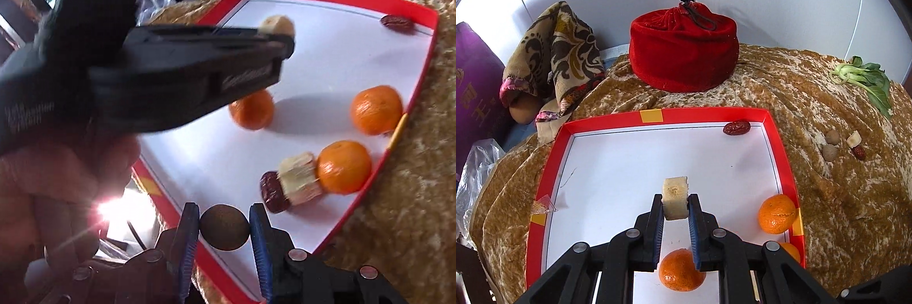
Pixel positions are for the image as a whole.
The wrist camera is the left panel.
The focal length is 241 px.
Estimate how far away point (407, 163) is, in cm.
11.8
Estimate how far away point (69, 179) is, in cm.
8.5
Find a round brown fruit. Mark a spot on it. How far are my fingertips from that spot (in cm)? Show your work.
Where the fingertips would meet: at (223, 212), depth ≈ 12.9 cm
Round brown fruit: at (225, 227), depth ≈ 10.9 cm
Ahead = object depth - fingertip depth = 10.9 - 12.9 = -2.0 cm
Right of the fingertips ≈ 0.1 cm
Down from the fingertips ≈ 0.2 cm
Distance = sqrt(ahead^2 + right^2 + down^2) = sqrt((-2.0)^2 + 0.1^2 + 0.2^2) = 2.0 cm
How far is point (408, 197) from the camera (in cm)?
10.9
